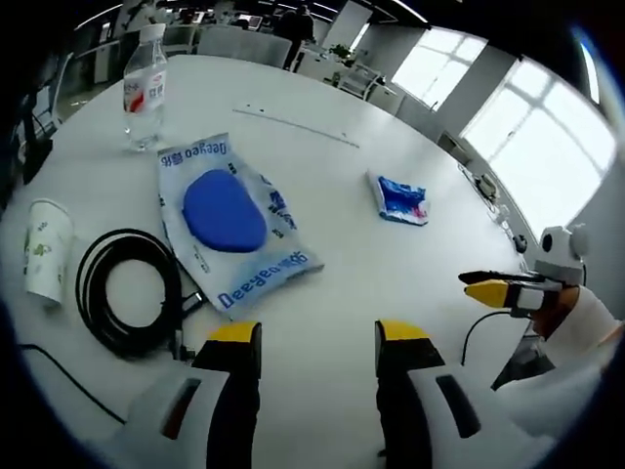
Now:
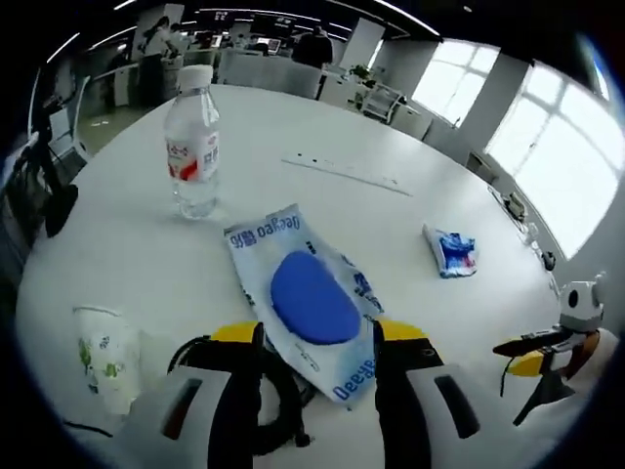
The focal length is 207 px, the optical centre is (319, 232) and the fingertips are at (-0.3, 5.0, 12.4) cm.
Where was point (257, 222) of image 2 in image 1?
[186, 146]
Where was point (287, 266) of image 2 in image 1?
[204, 180]
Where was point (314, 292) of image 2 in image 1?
[223, 202]
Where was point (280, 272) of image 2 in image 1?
[196, 184]
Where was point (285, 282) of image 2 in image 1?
[199, 192]
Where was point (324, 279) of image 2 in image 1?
[238, 194]
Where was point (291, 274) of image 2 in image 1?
[206, 186]
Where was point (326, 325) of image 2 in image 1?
[230, 234]
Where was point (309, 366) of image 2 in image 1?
[198, 266]
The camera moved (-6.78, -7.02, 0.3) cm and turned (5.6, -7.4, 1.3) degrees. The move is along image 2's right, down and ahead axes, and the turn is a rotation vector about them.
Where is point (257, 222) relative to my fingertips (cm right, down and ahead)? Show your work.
Same point in image 1: (186, 146)
Lens distortion: too large to triangulate
Depth ≈ 22.4 cm
Right of the camera ≈ -6.9 cm
Down from the camera ≈ -1.1 cm
Offset = (right, down, depth) − fingertips = (-6.9, -1.1, 22.4) − (-0.3, 5.0, 12.4) = (-6.6, -6.1, 10.0) cm
Between the fingers? no
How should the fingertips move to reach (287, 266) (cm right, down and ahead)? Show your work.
Same point in image 1: (204, 180)
Lens distortion: too large to triangulate
Depth ≈ 21.3 cm
Right of the camera = (x − centre x) × depth ÷ focal length = (287 − 319) × 21.3 ÷ 207 = -3.3 cm
Down from the camera = (y − centre y) × depth ÷ focal length = (266 − 232) × 21.3 ÷ 207 = 3.5 cm
Offset = (right, down, depth) − fingertips = (-3.3, 3.5, 21.3) − (-0.3, 5.0, 12.4) = (-3.0, -1.5, 8.9) cm
Between the fingers? no
